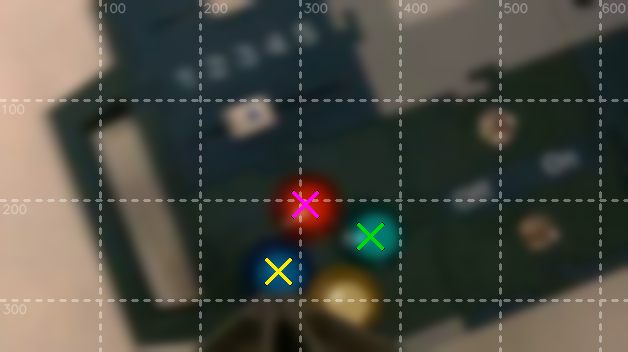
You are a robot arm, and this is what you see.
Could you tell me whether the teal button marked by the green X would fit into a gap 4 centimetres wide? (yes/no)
yes

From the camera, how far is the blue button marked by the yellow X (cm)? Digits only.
26.8

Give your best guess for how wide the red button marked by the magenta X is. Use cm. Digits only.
3.0

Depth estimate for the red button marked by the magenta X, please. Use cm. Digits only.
26.9

